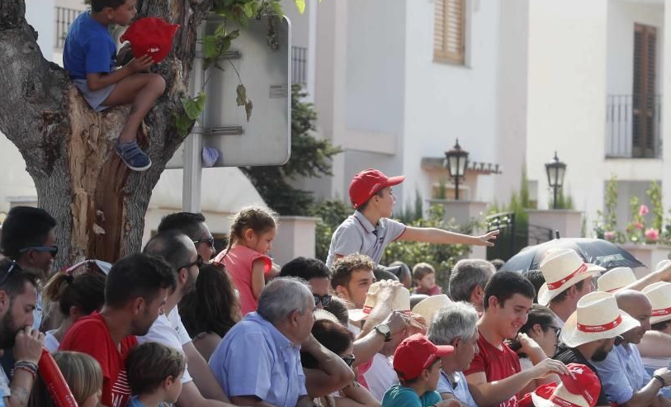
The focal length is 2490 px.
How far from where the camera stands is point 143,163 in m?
12.3

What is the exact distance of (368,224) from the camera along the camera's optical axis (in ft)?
56.3

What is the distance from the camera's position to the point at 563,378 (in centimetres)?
1393

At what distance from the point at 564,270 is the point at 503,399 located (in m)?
3.17

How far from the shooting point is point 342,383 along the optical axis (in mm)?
12327

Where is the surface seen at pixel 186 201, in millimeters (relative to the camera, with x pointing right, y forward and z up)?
(-865, 14389, 10)

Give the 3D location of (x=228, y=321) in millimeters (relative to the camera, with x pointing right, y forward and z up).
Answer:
(-548, 12693, -603)

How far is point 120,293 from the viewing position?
34.6 feet

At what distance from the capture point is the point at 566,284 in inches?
658

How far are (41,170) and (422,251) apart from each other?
2314 centimetres

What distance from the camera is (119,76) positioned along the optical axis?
40.2ft

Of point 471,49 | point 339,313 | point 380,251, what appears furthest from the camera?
point 471,49

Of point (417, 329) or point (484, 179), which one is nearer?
point (417, 329)

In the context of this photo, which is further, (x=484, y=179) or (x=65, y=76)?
(x=484, y=179)

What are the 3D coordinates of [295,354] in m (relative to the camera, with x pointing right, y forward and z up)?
(-0.19, 12.11, -0.74)

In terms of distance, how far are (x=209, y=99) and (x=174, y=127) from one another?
1.65m

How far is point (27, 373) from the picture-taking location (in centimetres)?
949

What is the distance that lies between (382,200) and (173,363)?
6.65 metres

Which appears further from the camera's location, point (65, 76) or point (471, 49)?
point (471, 49)

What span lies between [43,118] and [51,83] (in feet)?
0.63

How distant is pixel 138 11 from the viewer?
13.0m

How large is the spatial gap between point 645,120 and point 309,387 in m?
44.8

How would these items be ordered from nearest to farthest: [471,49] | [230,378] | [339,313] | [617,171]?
[230,378] < [339,313] < [471,49] < [617,171]
